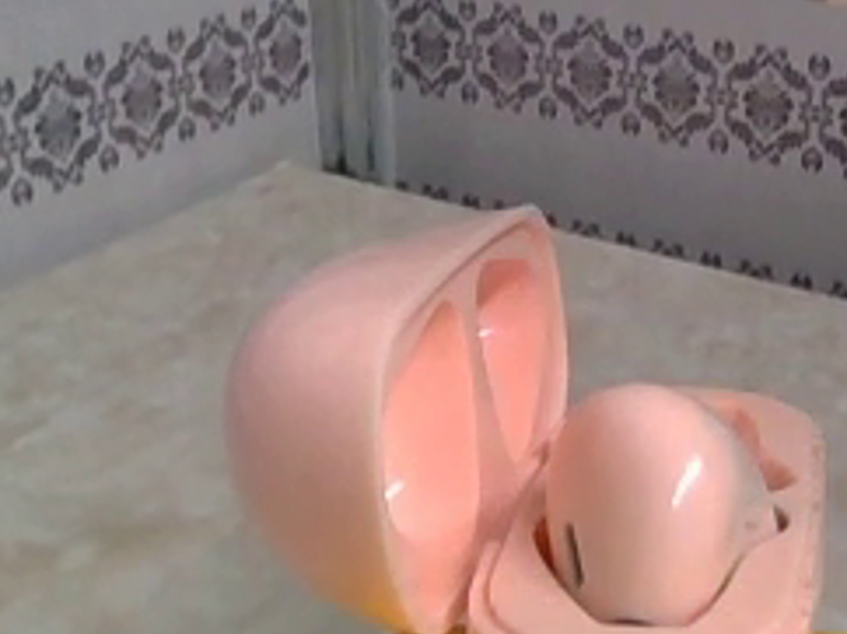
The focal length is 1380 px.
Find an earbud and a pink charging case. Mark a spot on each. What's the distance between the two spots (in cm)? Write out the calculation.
Earbud: pixel (656, 492), depth ≈ 7.7 cm
Pink charging case: pixel (400, 387), depth ≈ 8.1 cm
Offset in the image plane ≈ 1.6 cm
Depth offset = 8.1 - 7.7 = 0.4 cm
Total distance = sqrt(offset in the image plane^2 + depth offset^2) = sqrt(1.6^2 + 0.4^2) = 1.6 cm
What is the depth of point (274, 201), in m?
0.84
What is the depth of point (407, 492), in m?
0.08
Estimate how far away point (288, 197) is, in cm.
84.3
